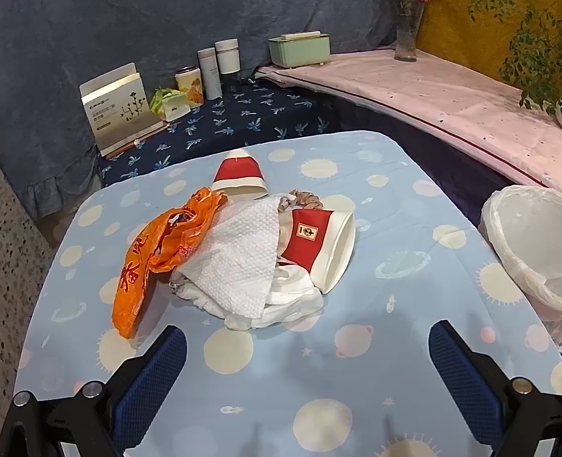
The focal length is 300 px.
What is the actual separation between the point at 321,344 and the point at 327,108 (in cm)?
78.7

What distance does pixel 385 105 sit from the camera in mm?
617

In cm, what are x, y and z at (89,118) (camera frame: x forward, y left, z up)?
(74.7, 61.0, 34.8)

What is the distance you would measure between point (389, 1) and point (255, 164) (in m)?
1.15

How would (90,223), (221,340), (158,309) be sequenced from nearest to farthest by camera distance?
(221,340)
(158,309)
(90,223)

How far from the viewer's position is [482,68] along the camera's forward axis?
2.857ft

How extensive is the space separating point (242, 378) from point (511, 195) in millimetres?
460

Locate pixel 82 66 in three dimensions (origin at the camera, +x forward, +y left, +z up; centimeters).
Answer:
(67.6, 63.8, 50.9)

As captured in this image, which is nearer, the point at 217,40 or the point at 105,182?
the point at 105,182

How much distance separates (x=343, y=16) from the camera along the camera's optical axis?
98.5 centimetres

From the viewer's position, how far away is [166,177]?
54.7 centimetres

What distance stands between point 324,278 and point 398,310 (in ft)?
0.28

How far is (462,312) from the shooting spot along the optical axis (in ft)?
0.85

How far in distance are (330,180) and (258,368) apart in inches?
12.03

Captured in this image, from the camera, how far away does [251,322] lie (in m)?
0.27

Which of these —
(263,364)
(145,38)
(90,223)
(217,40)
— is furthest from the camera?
(217,40)

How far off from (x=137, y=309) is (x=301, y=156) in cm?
37.7

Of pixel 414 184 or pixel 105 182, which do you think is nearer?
pixel 414 184

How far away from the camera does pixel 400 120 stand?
0.59 m

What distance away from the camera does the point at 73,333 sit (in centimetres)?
30.3

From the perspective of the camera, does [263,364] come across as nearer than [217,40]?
Yes

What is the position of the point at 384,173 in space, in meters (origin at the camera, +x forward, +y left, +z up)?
(0.457, -0.167, 0.090)

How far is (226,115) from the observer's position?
832 millimetres
